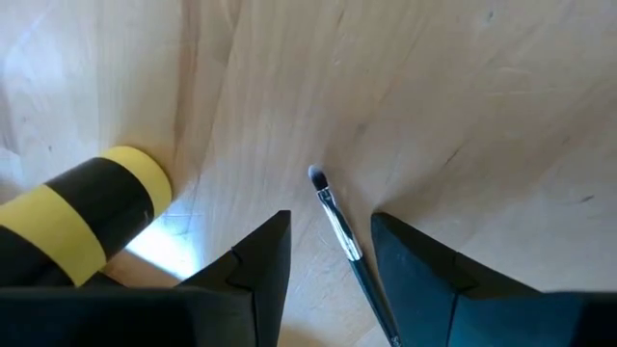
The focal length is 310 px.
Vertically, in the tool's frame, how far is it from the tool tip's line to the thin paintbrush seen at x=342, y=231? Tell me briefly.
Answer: Looks like 0.4 cm down.
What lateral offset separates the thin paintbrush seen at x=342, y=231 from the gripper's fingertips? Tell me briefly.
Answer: For the thin paintbrush seen at x=342, y=231: 0.2 cm right.
